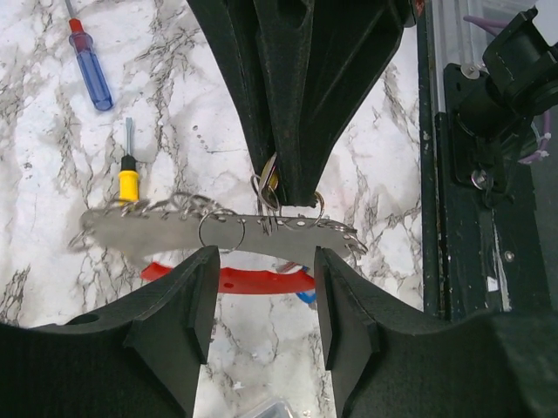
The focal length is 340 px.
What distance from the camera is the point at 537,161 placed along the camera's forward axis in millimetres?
456

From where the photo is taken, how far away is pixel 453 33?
53.0 cm

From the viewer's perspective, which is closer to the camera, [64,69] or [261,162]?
[261,162]

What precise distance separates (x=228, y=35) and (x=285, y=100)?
0.026 metres

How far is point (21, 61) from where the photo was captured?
0.372m

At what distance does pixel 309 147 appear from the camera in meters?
0.131

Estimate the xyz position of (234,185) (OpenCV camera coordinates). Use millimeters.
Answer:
(-51, -30, 364)

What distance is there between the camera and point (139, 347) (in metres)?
0.070

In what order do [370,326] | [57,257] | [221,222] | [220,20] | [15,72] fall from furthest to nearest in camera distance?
[15,72], [57,257], [221,222], [220,20], [370,326]

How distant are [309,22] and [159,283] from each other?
0.083 meters

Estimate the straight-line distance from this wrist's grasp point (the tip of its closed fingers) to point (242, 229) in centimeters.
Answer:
1.8

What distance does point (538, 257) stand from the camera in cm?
39.9

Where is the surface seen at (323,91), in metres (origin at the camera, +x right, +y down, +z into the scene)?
(0.015, -0.043, 0.121)

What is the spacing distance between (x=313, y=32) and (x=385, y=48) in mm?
33

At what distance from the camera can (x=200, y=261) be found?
12.3 cm

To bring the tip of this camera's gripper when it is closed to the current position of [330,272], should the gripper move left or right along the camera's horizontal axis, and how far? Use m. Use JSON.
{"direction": "right", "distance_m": 0.023}

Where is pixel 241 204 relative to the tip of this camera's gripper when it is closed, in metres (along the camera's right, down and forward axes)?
(-0.036, -0.028, 0.208)

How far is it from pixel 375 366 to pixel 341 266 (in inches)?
2.13

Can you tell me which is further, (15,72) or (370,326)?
(15,72)

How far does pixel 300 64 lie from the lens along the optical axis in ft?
0.322

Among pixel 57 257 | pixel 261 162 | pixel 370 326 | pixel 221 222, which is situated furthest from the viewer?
pixel 57 257

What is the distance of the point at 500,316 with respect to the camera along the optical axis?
34mm

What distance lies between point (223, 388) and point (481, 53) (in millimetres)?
582

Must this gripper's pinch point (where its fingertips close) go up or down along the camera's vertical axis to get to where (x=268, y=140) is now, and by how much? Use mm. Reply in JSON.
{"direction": "up", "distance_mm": 46}

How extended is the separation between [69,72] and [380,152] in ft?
1.214

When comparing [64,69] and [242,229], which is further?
[64,69]

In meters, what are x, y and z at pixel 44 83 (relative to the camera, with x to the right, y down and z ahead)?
(-0.258, -0.142, 0.368)
